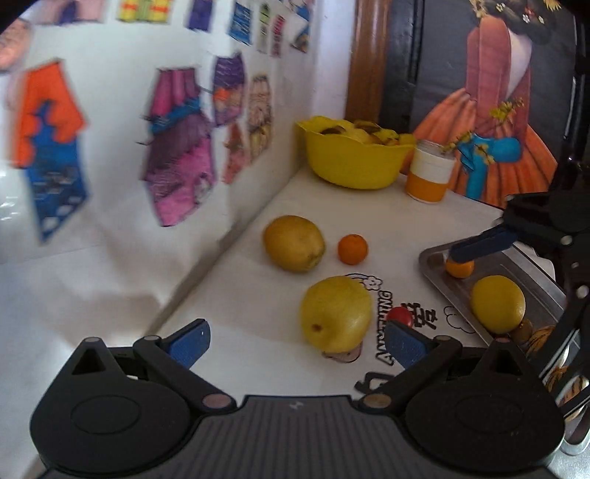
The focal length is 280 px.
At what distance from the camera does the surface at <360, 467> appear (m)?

It's about 0.036 m away.

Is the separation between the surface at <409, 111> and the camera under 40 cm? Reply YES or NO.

NO

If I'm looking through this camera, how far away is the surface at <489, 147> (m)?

I'd estimate 0.647 m.

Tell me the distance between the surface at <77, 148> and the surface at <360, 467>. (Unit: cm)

I get 15.5 cm.

